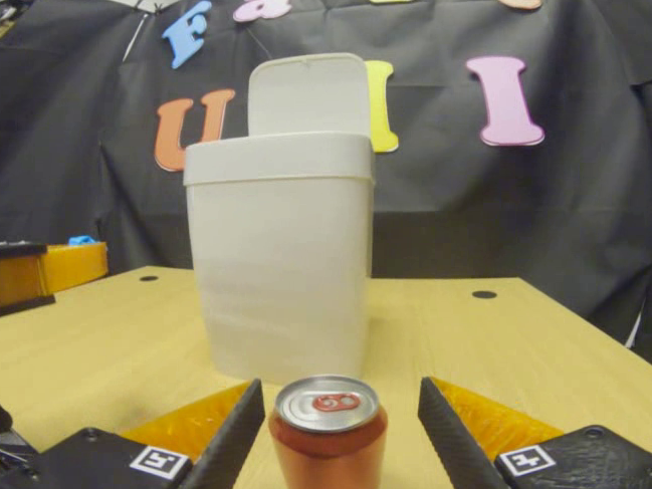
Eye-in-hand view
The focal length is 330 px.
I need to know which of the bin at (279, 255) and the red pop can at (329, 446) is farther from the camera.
the bin
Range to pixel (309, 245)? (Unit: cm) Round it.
That's 30 centimetres.
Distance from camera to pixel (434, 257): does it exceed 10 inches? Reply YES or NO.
YES
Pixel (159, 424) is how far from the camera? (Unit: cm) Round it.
Somewhere near 9 centimetres.
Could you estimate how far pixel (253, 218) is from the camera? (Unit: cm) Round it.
Close to 30 centimetres.
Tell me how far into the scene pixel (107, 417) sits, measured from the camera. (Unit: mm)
229 millimetres or so.
